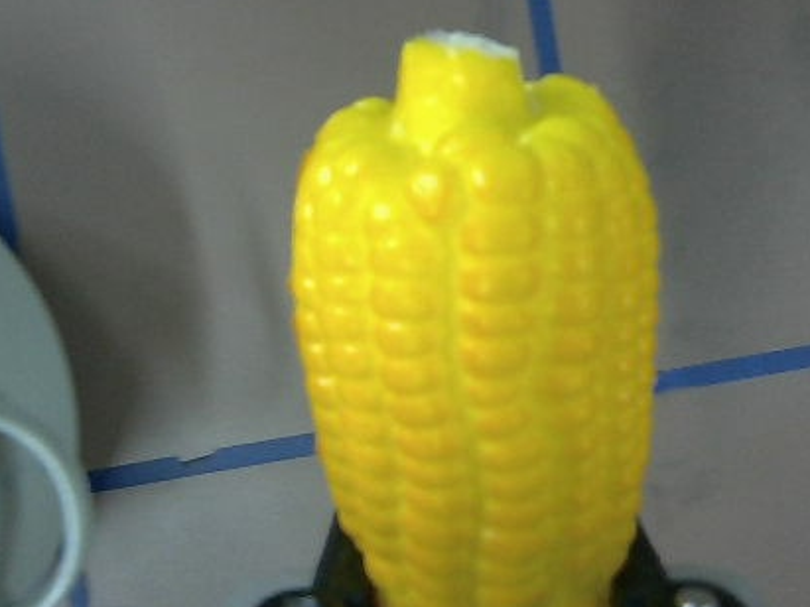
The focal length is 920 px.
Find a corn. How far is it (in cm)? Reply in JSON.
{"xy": [473, 225], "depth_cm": 9.9}
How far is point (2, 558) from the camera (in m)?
0.286
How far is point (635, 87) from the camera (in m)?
0.396
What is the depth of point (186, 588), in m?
0.402
